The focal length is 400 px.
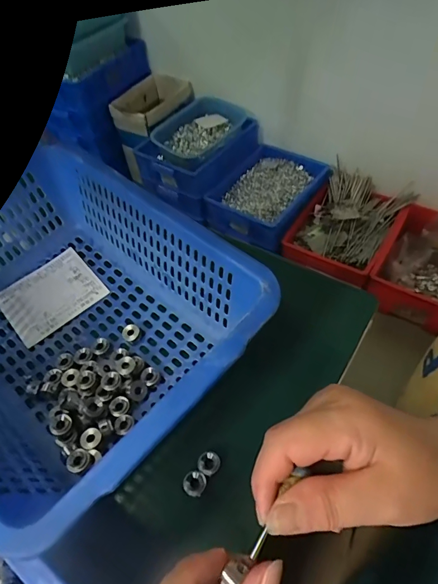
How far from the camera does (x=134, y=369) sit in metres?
0.417

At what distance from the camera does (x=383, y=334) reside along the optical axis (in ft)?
4.725

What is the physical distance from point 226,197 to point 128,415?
139.4 cm

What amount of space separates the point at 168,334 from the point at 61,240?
210 mm

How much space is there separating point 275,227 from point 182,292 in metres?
1.089

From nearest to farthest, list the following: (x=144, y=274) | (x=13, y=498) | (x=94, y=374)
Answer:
(x=13, y=498) → (x=94, y=374) → (x=144, y=274)

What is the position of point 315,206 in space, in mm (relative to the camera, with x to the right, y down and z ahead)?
(394, -351, 1655)

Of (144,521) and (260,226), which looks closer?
(144,521)

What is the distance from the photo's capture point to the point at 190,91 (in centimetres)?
191.5

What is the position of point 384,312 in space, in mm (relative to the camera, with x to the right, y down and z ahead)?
(569, 70, 1390)

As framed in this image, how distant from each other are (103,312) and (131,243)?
0.090 metres

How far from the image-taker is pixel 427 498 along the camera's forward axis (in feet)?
0.673

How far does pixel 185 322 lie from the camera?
0.448 metres

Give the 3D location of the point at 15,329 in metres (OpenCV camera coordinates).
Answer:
(-0.234, 0.043, 0.466)

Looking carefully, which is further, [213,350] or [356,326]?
[356,326]

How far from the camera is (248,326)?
1.016ft

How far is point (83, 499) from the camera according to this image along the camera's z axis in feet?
0.842

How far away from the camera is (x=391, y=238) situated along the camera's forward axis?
4.579 ft

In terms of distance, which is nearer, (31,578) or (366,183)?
(31,578)

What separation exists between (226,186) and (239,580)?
63.88 inches

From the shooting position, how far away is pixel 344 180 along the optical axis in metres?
1.727

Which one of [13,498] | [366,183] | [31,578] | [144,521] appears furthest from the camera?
[366,183]

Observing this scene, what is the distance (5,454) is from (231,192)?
1492 mm
